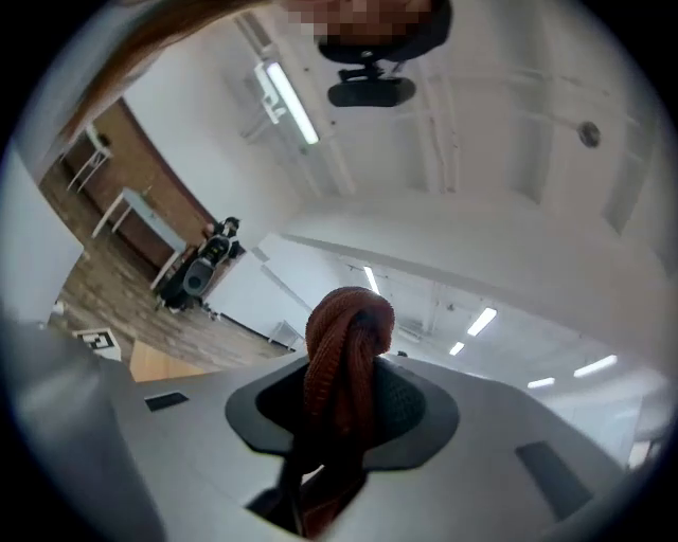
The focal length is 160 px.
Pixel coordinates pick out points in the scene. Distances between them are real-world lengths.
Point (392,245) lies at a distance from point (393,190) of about 1.26 metres.
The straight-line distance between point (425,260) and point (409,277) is 2.50 metres.
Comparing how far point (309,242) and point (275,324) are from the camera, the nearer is point (309,242).
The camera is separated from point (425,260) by 1.47 metres.
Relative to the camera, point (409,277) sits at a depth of 3.81 metres.
